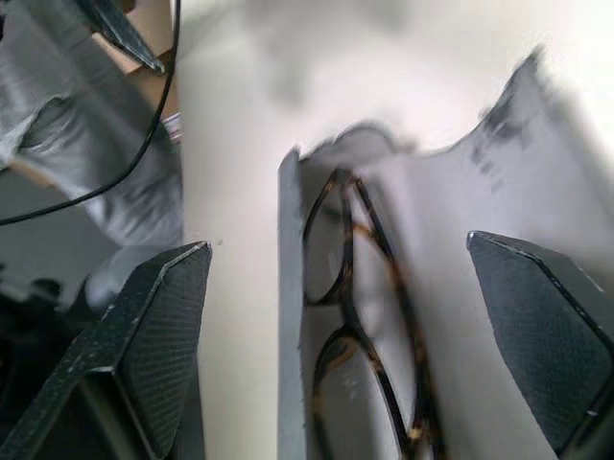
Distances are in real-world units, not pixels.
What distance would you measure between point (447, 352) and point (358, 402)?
0.036 metres

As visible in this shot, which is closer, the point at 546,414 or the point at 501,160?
the point at 546,414

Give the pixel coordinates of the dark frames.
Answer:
[360,326]

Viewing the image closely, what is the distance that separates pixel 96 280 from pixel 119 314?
408 millimetres

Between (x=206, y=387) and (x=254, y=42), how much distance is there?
256 millimetres

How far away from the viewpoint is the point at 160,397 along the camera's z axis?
67 millimetres

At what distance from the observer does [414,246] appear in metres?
0.154

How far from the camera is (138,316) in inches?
2.46

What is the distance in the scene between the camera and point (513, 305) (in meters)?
0.081

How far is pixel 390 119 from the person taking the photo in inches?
7.69

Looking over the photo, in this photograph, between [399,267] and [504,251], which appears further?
[399,267]

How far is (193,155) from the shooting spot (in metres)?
0.262

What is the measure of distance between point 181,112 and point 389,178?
193 millimetres

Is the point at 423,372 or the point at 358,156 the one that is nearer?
the point at 423,372

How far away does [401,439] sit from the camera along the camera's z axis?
12.3cm

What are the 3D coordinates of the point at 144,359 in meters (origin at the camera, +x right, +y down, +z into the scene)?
(-0.027, 0.022, 0.063)

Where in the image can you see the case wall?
(291, 315)

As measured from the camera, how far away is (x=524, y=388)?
0.256 feet

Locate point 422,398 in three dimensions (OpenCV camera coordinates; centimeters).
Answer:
(4.0, 5.8, 12.6)
